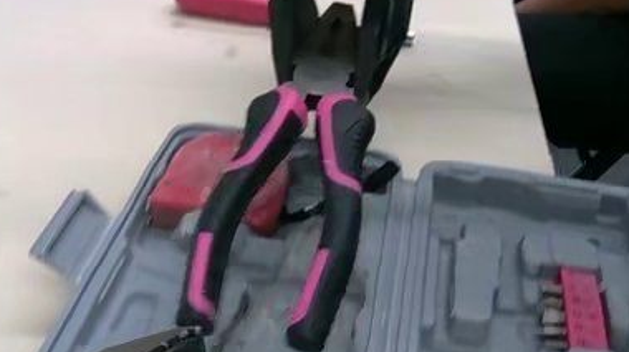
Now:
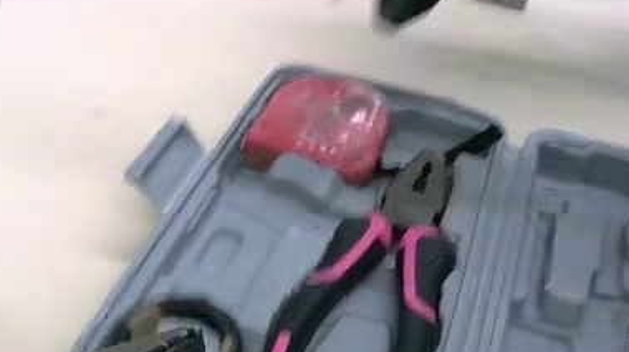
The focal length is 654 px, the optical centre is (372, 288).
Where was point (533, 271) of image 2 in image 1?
[439, 297]
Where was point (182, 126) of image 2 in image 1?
[85, 197]
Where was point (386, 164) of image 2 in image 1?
[291, 210]
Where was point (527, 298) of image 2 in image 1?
[435, 323]
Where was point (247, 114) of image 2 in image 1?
[149, 177]
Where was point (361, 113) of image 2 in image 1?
hidden
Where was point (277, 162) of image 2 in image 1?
[184, 221]
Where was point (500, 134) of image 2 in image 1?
[396, 169]
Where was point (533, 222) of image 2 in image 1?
[435, 250]
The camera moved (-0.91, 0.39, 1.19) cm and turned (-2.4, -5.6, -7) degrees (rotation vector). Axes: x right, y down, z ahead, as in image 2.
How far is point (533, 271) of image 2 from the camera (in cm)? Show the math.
In image 1: (439, 297)
Lens distortion: small
With the camera's turn undone = (439, 297) rotated by (2.4, 5.6, 7) degrees = (504, 282)
Disparity in x = 504 - 533 = -29 px
Pixels from centre = 504 - 372 = 132 px
Depth = (focal length * move right - pixels from centre * move ahead) / disparity = (654 * (-0.91) - 132 * 1.19) / (-29) = (-595.14 - 157.08) / (-29) = -752.22 / (-29) = 25.9 cm
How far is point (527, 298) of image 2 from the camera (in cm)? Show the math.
In image 1: (435, 323)
Lens distortion: small
With the camera's turn undone = (435, 323) rotated by (2.4, 5.6, 7) degrees = (497, 307)
Disparity in x = 497 - 527 = -30 px
Pixels from centre = 497 - 372 = 125 px
Depth = (focal length * move right - pixels from centre * move ahead) / disparity = (654 * (-0.91) - 125 * 1.19) / (-30) = (-595.14 - 148.75) / (-30) = -743.89 / (-30) = 24.8 cm
